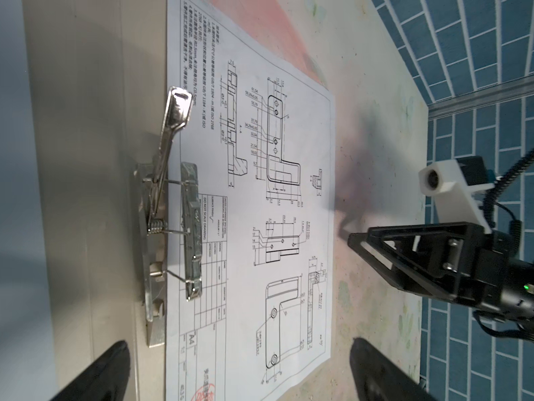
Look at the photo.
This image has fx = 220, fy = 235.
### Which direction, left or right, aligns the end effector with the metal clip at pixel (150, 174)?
left

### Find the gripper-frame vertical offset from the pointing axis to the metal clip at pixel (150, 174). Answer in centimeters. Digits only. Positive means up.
4.9

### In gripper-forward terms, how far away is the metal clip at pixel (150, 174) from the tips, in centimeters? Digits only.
6.7

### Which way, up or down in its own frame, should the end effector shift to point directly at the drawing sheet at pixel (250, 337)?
down

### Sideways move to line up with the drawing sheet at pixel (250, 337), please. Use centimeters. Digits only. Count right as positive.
1.1

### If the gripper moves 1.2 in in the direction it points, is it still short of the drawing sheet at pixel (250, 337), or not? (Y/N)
Y

